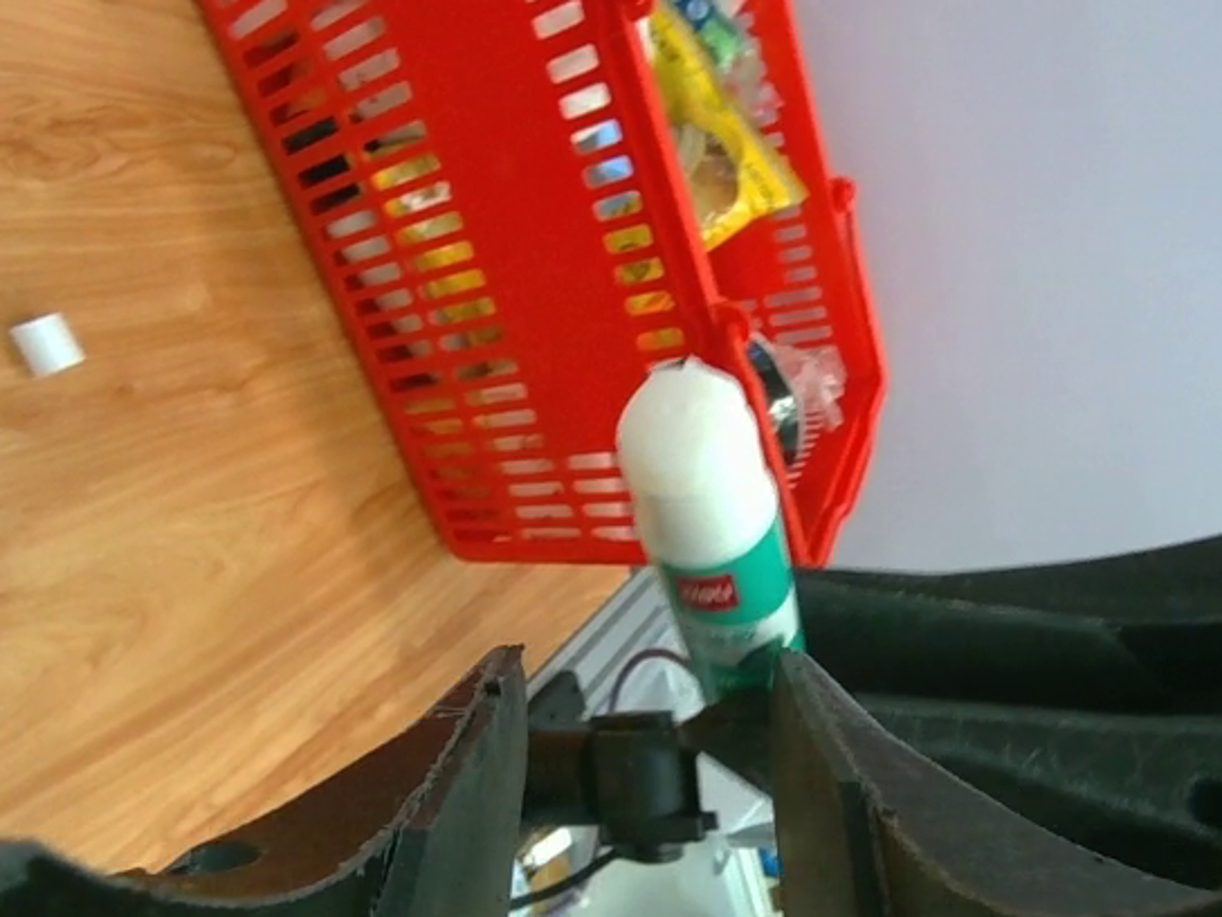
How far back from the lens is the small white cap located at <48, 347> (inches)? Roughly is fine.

Roughly 15 in.

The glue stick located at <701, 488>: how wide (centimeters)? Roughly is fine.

Roughly 2 cm.

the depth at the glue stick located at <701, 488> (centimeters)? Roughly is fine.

Roughly 12 cm.

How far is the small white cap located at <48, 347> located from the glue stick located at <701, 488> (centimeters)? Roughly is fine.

Roughly 37 cm.

